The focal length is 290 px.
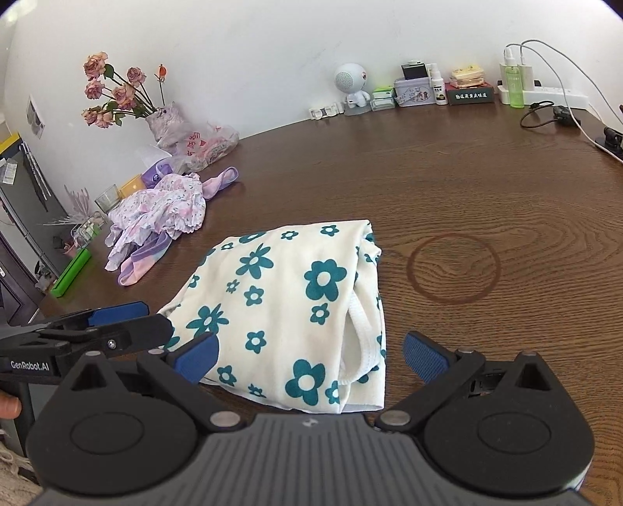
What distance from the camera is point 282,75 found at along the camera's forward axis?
27.20 inches

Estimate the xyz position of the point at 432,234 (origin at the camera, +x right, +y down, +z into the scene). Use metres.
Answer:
(0.109, -0.028, 0.247)

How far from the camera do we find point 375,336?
0.166 m

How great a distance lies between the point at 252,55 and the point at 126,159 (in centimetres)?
99.4

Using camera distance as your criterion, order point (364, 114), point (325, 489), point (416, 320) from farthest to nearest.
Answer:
point (364, 114) → point (416, 320) → point (325, 489)

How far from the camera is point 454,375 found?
0.232 feet

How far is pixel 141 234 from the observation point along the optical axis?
0.441 m

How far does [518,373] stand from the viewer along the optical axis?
0.205 ft

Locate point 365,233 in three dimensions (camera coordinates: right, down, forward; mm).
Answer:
(40, -24, 216)

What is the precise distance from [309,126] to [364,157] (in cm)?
33.7

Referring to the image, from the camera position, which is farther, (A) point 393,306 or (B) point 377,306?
(A) point 393,306

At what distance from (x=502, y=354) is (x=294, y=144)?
22.82 inches

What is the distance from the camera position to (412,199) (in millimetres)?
298

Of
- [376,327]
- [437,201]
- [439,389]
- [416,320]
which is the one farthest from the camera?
[437,201]

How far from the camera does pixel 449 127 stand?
0.415m

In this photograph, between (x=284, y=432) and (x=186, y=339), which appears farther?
(x=186, y=339)

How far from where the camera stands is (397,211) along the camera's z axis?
0.291m

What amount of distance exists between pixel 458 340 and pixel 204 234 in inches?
14.75

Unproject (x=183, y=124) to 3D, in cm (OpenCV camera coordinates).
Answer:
(-42.9, -46.9, 82.4)

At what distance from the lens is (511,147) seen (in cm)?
30.9

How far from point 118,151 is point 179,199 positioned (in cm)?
116.8

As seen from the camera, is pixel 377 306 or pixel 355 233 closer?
pixel 377 306

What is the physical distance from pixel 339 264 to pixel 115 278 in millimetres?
459
